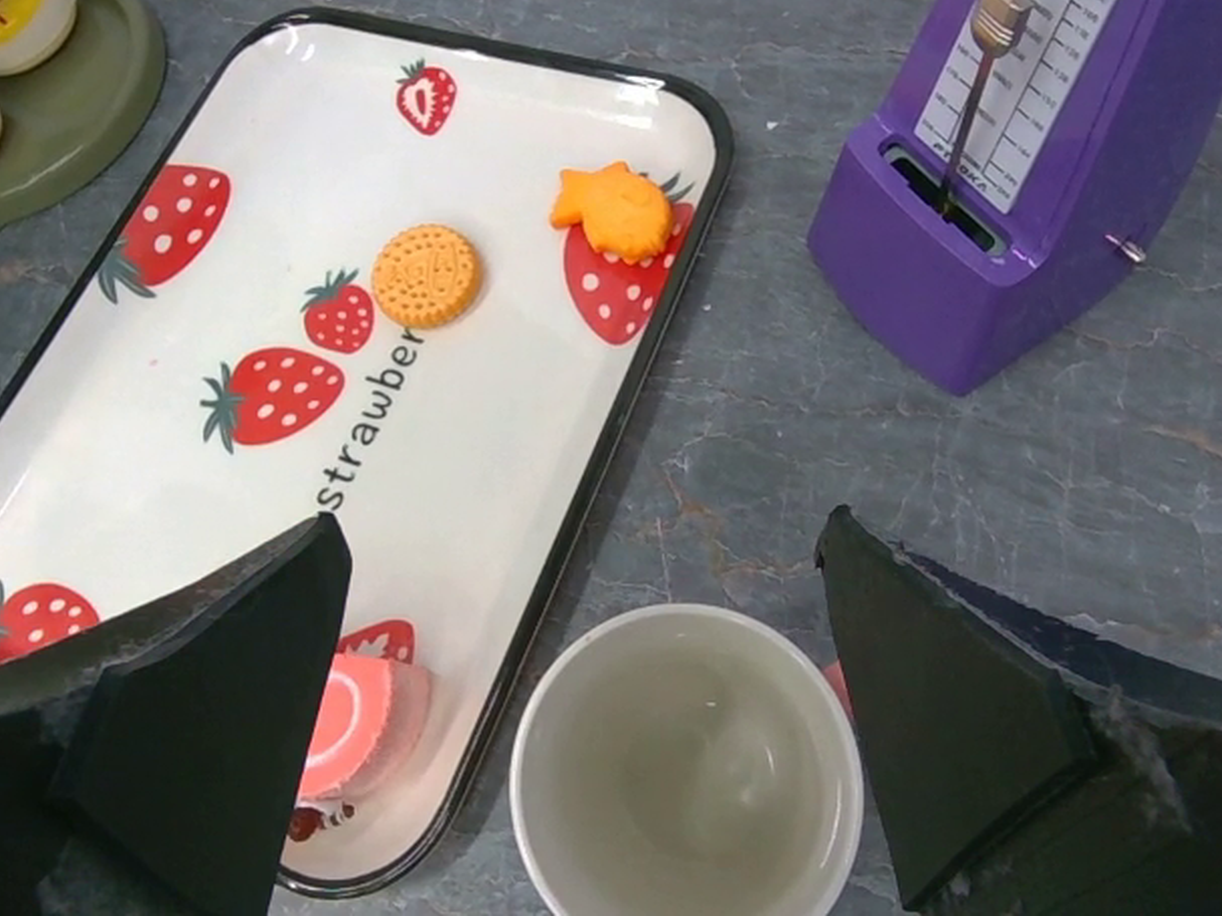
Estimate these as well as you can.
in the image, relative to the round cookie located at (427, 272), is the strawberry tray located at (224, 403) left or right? Left
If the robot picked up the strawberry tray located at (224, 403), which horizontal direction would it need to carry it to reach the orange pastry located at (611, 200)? Right
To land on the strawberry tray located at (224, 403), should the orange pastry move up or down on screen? Down
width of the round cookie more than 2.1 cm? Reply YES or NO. YES
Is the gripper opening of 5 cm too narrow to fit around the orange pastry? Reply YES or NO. NO
